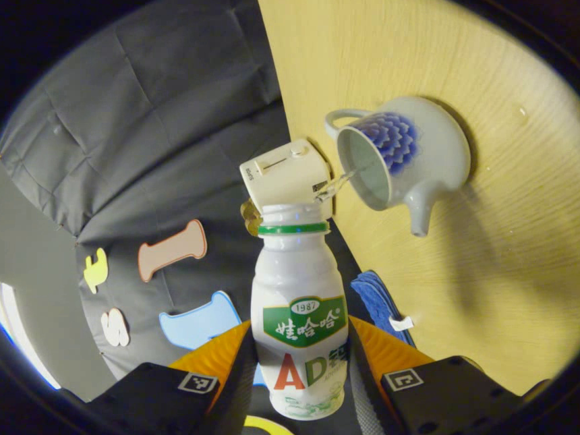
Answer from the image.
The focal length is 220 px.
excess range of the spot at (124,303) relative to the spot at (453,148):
532 millimetres.
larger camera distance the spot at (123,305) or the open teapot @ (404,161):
The spot at (123,305).
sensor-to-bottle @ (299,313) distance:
99 millimetres.
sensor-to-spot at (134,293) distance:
640 millimetres.
